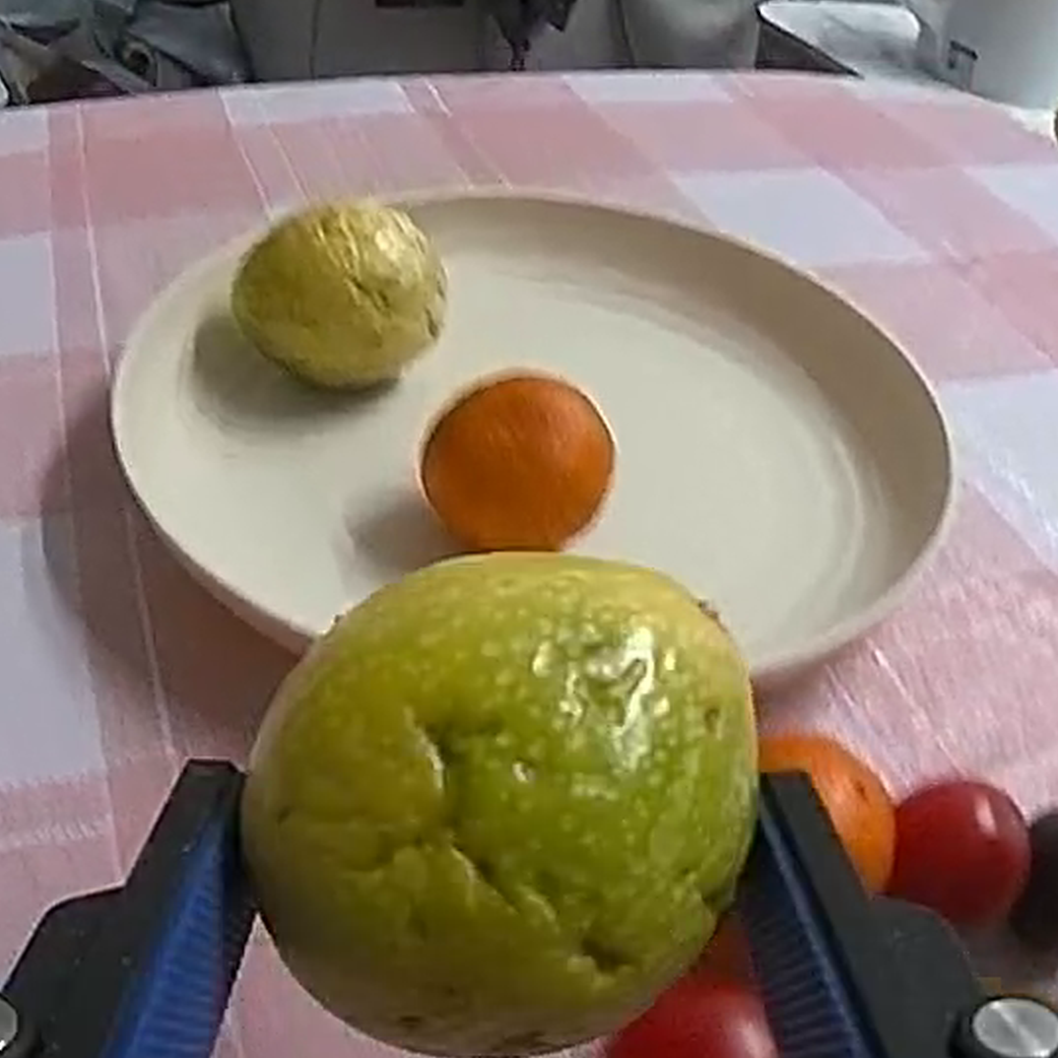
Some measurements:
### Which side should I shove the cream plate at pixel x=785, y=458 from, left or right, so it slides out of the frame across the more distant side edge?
right

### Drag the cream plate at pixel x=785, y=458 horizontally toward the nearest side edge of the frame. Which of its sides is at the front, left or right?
right

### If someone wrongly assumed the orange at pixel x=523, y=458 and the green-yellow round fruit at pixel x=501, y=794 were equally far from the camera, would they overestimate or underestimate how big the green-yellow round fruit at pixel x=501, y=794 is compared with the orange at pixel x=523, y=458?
overestimate

